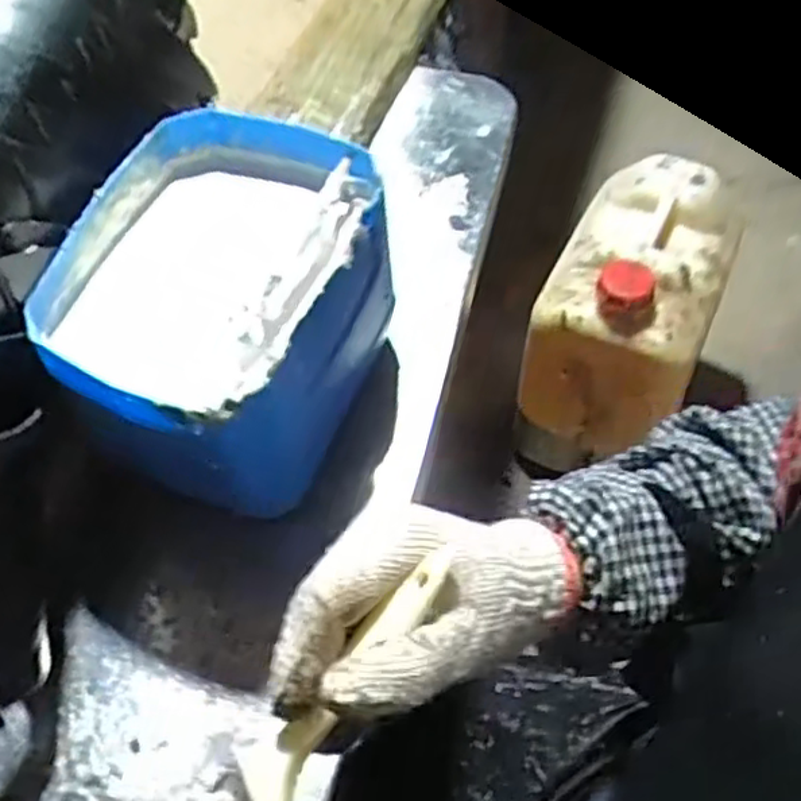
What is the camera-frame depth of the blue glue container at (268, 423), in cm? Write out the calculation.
Opposite edges: (323, 131), (147, 473)
True size parallel to the image plane ≈ 21.5 cm
Apparent size = √((323 - 147)² + (473 - 131)²) = 385 px
Focal length ≈ 850 px
Depth = focal length · true size / apparent size = 850 · 21.5 / 385 = 47.5 cm
